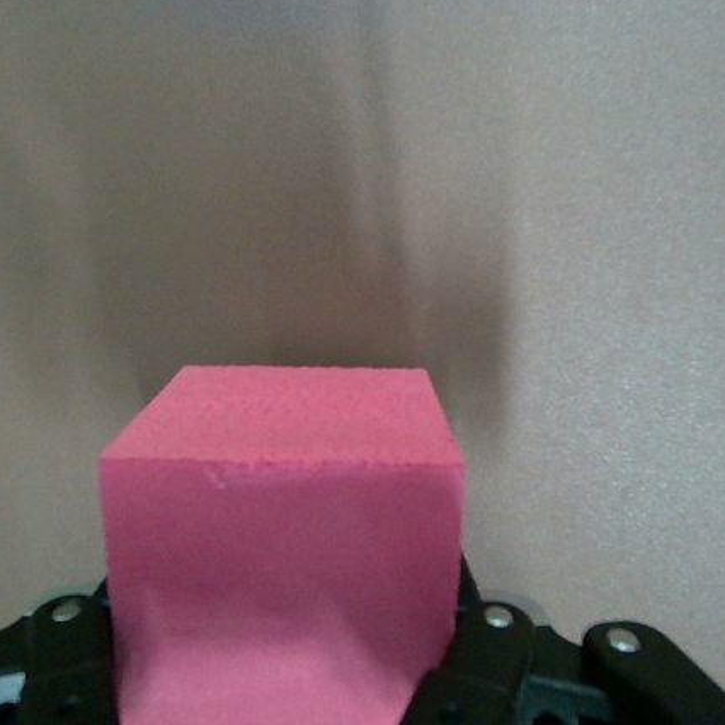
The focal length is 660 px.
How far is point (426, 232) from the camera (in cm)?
16.1
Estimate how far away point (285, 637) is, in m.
0.107
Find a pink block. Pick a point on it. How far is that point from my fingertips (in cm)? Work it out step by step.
Where the fingertips would meet: pixel (300, 573), depth ~ 16.4 cm
Pink block: pixel (281, 502), depth ~ 10.2 cm
Forward = object depth - fingertip depth = 10.2 - 16.4 = -6.2 cm
Right of the fingertips ~ 0.1 cm
Down from the fingertips ~ -3.5 cm
Distance = sqrt(forward**2 + right**2 + down**2) = sqrt((-6.2)**2 + 0.1**2 + (-3.5)**2) = 7.1 cm
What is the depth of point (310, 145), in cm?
16.1
